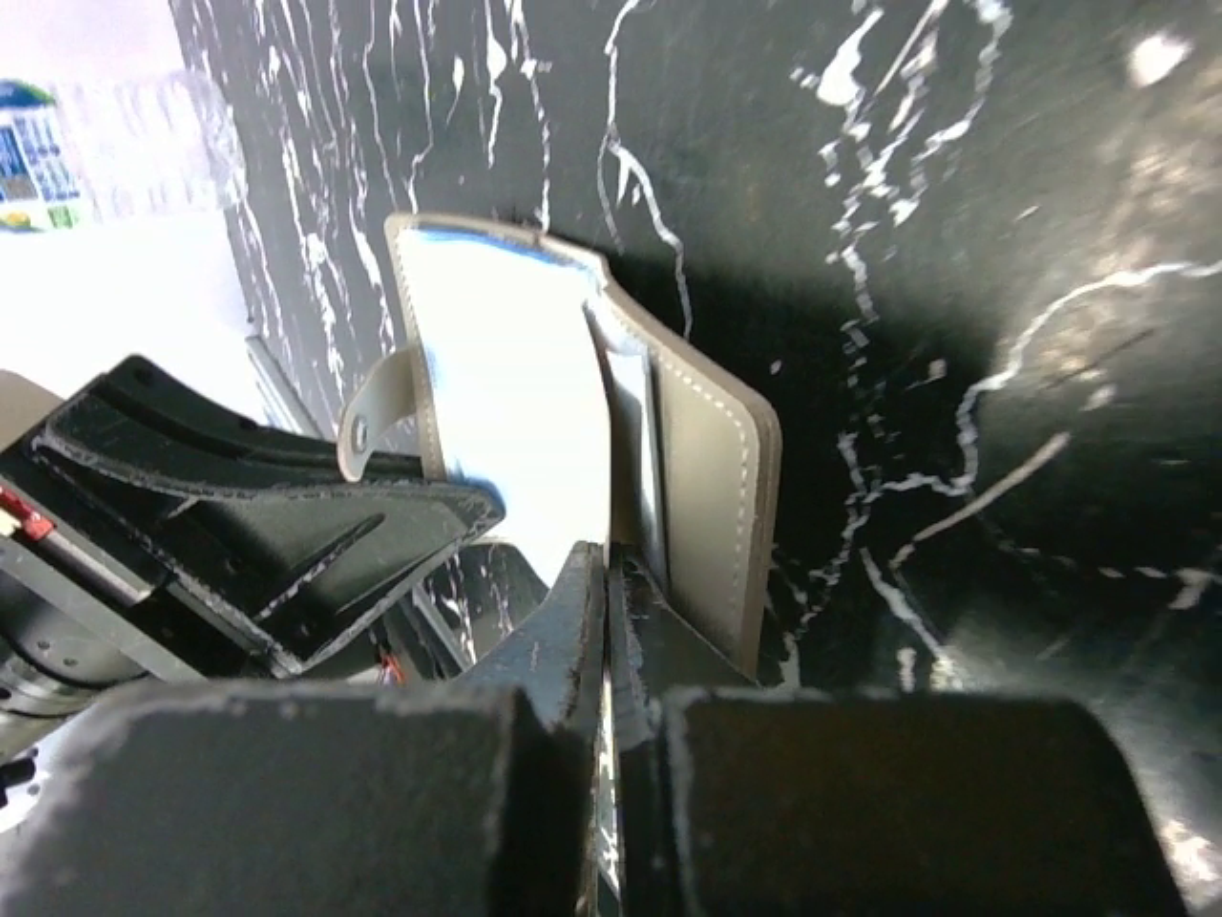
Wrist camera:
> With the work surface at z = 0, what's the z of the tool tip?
2.2 cm
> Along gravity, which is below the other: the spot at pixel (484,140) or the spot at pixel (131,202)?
the spot at pixel (484,140)
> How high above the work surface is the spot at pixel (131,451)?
9.5 cm
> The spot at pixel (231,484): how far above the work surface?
7.5 cm
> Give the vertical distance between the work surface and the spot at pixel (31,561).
12.5 cm
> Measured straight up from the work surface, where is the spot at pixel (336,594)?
5.7 cm
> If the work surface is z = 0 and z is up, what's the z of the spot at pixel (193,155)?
2.4 cm
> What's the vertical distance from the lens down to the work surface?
8.7 cm
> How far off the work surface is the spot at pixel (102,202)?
7.5 cm
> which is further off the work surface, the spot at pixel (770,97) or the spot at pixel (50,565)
the spot at pixel (50,565)
